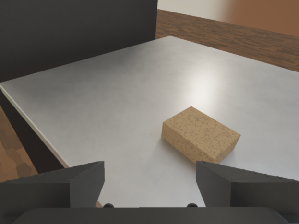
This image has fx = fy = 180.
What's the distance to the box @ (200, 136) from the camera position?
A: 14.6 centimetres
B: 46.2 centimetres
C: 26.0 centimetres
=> C
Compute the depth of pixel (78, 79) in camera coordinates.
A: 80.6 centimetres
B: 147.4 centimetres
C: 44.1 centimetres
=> C
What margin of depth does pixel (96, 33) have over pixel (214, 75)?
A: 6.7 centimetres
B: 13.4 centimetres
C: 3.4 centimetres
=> B
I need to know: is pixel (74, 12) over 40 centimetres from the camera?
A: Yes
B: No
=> A
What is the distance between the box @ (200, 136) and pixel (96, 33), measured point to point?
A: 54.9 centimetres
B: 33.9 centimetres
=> A
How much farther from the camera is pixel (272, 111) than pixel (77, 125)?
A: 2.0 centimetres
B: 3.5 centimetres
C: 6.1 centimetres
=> C
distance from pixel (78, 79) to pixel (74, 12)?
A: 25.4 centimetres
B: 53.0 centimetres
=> A
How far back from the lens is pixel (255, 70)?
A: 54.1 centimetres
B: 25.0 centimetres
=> A
